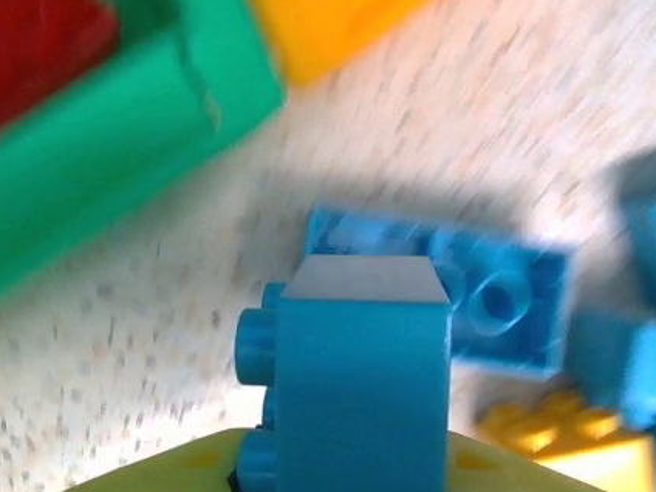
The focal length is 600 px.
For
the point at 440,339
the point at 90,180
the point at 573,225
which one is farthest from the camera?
the point at 573,225

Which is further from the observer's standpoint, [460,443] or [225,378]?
[225,378]

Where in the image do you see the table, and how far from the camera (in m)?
[113, 321], 0.156 m

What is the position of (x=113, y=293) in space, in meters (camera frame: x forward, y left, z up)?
(0.156, 0.055, -0.012)

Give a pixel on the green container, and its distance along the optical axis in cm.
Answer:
[36,167], 11.2 cm

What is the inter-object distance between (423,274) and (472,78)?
0.10 metres

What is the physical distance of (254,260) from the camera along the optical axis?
0.523 ft

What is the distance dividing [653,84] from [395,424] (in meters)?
0.15

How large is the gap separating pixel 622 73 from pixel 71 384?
17.2cm

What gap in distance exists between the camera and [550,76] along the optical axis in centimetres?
16.6

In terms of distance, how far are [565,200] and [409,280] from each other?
0.11 metres

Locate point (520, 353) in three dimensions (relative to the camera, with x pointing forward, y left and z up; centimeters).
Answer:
(14.6, -4.7, -2.6)

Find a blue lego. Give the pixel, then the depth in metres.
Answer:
[358,398], 0.066 metres

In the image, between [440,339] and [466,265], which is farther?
[466,265]

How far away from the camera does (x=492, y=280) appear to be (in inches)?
5.68

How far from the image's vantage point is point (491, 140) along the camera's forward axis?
0.17 meters

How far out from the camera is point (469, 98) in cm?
16.4

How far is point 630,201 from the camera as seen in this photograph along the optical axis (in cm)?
16.7

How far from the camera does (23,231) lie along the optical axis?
11.8 cm

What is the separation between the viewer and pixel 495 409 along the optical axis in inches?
6.46
